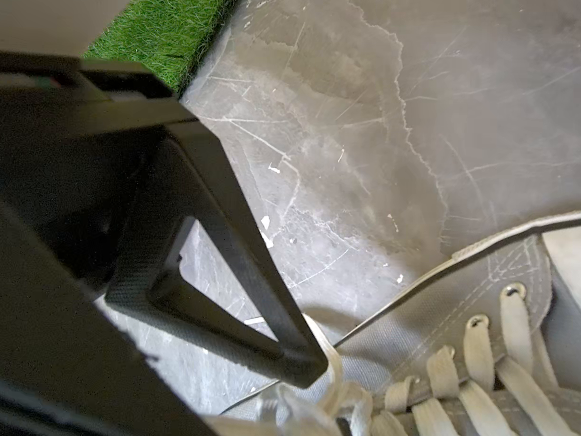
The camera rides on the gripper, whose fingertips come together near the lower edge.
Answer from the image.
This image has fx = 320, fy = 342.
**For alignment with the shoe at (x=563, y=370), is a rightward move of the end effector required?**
Yep

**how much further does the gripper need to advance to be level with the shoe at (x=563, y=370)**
Roughly 0.5 inches

